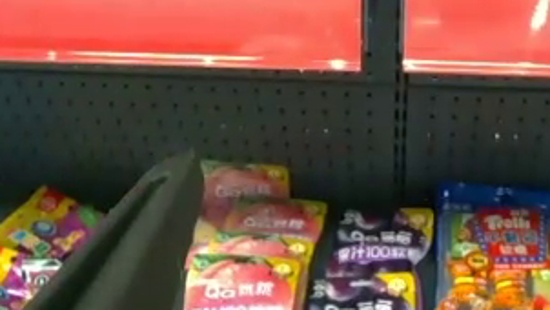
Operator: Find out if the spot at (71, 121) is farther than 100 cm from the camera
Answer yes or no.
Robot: no
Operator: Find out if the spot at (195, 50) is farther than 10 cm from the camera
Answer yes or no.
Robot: yes
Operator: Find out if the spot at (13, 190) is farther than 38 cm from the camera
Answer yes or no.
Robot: yes
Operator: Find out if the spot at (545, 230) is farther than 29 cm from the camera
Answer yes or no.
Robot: yes
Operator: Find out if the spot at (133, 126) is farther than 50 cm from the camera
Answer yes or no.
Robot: yes
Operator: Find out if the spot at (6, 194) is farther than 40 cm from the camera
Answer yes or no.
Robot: yes
